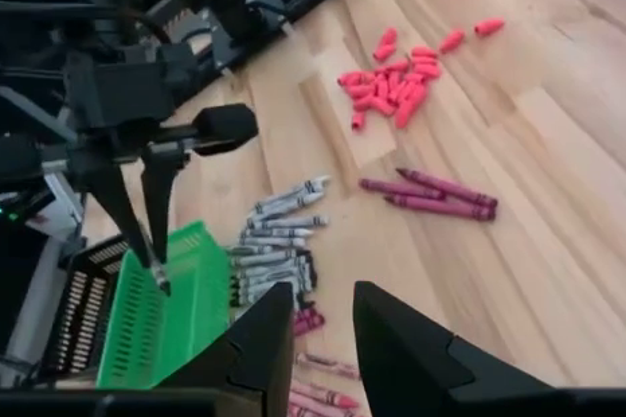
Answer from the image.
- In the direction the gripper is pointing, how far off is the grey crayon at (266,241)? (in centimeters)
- 29.3 cm
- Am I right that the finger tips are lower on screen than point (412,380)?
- No
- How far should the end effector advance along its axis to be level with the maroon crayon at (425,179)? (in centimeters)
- 25.1 cm
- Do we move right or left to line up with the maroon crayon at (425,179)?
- Right
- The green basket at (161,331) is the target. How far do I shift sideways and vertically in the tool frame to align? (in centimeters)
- 13.7 cm left; 20.6 cm down
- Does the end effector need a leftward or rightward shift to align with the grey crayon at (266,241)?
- Left
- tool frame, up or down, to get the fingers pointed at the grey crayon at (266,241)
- Down
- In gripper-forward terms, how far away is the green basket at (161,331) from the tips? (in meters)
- 0.283 m
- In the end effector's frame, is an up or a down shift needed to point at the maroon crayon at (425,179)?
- Down
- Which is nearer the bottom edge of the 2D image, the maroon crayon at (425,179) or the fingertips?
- The fingertips
